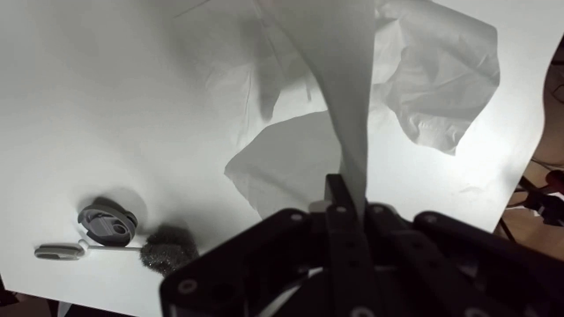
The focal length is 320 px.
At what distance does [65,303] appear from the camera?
65.2 centimetres

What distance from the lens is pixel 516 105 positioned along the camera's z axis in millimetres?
373

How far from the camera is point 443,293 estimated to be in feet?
0.249

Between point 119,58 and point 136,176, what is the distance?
0.172 m

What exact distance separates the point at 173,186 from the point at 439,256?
44.6 cm

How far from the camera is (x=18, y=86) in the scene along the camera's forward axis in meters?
0.451

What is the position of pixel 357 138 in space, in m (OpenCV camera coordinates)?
(0.033, -0.009, 0.144)

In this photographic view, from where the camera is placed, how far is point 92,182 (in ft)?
1.651

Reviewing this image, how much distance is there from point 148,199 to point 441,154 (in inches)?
16.75

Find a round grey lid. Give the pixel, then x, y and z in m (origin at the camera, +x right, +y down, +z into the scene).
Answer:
(108, 222), at (-0.274, 0.098, 0.505)

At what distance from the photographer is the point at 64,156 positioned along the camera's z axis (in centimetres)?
49.1

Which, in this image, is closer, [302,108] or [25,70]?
[302,108]

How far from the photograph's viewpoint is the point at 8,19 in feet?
1.356

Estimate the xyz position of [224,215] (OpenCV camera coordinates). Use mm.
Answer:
(-92, 86, 496)

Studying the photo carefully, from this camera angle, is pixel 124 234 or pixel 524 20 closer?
pixel 524 20

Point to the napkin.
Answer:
(352, 88)

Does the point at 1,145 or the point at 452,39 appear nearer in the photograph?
the point at 452,39

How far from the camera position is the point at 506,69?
14.16 inches

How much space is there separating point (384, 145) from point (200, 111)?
0.245 meters
